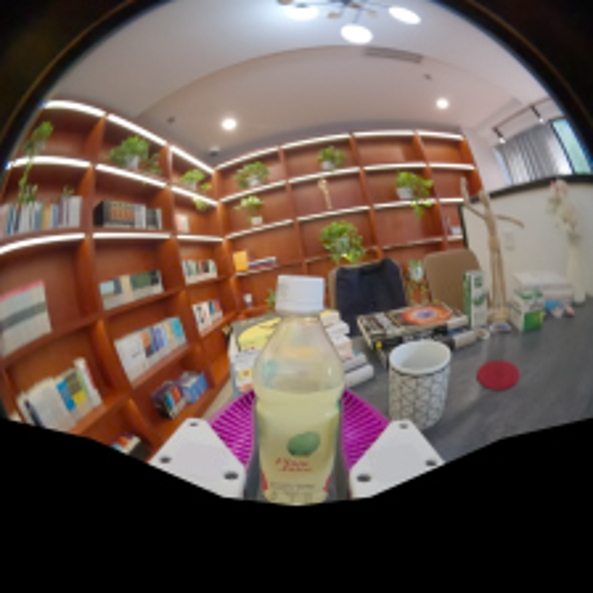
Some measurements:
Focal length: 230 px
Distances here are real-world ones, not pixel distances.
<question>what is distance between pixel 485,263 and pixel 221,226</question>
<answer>8.3 ft</answer>
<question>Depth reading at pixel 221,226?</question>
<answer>8.1 ft</answer>
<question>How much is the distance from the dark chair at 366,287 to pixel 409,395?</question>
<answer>2.8 ft</answer>
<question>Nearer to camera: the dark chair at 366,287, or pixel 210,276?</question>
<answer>The dark chair at 366,287</answer>
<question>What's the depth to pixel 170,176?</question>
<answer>5.0 ft</answer>
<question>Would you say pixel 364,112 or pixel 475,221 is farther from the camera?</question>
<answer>Pixel 364,112</answer>
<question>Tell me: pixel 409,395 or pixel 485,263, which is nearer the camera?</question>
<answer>Pixel 409,395</answer>
